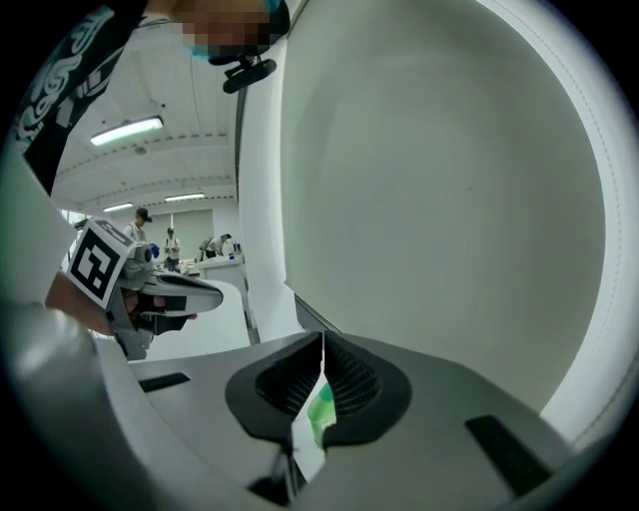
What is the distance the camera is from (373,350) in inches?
2.97

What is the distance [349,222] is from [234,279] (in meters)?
1.78

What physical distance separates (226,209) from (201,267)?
14.628 feet

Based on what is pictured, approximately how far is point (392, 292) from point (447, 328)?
0.260ft

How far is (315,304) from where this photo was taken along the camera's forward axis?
1.398ft

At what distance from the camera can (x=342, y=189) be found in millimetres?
249

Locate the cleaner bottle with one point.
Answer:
(321,407)

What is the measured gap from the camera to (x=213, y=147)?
83.96 inches

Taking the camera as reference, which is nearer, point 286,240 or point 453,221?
point 453,221

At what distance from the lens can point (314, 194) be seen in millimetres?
350

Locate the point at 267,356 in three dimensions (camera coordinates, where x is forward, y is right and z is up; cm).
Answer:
(6.8, -2.9, -5.3)

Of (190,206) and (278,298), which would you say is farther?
(190,206)

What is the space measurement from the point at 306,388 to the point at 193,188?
5359 mm

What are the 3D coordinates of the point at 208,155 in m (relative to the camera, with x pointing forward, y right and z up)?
(2.401, -2.429, 2.149)

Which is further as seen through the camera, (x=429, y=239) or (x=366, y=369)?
(x=429, y=239)

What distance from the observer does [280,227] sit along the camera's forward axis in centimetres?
67.9

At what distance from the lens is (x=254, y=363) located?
6.1cm

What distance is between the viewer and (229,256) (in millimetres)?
1686
